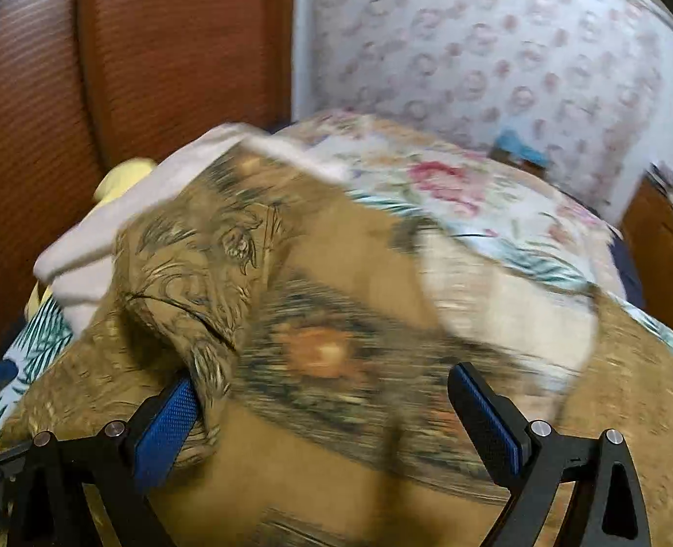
Question: In three-dimensional space, how far apart are the point at (450, 334) and the point at (308, 202), in millimeters? Return JSON.
Answer: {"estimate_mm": 143}

Question: Nearer to camera: the point at (488, 380), or the point at (340, 100)? Return JSON.
Answer: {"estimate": "point at (488, 380)"}

Question: How far away does the point at (308, 202) sit from the point where this was shot, in millimeters? Return JSON.
Answer: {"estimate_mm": 234}

Question: Depth ordering question: the point at (393, 533) in front of the point at (295, 152) relative to the camera? Return JSON.
Answer: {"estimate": true}

Question: What's the distance from my viewpoint to the point at (290, 271), in millimeters? Return JSON.
Answer: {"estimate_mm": 203}

